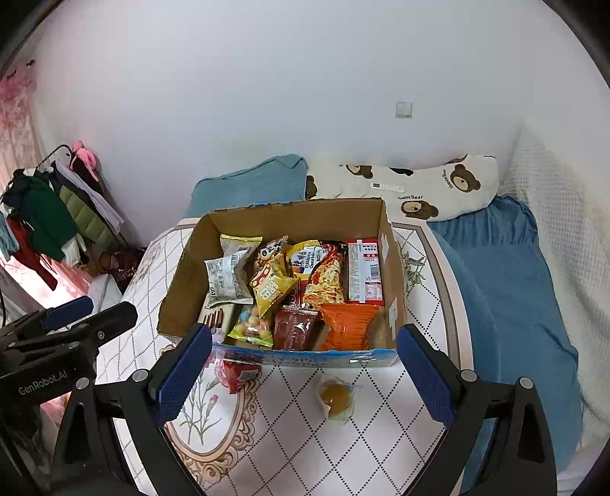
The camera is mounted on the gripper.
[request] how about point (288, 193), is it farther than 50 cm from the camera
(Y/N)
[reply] Y
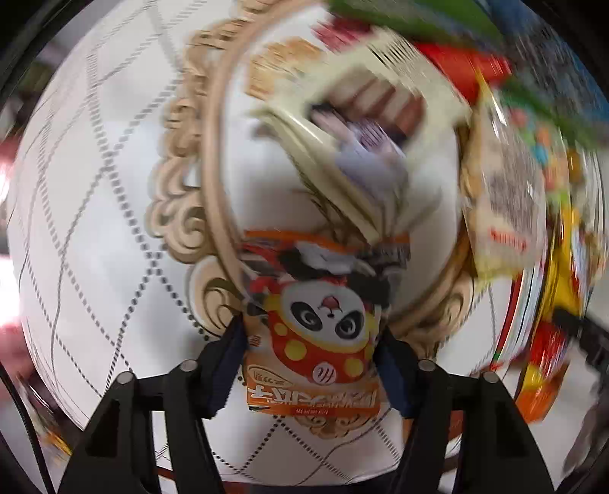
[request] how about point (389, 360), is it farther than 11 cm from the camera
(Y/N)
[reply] N
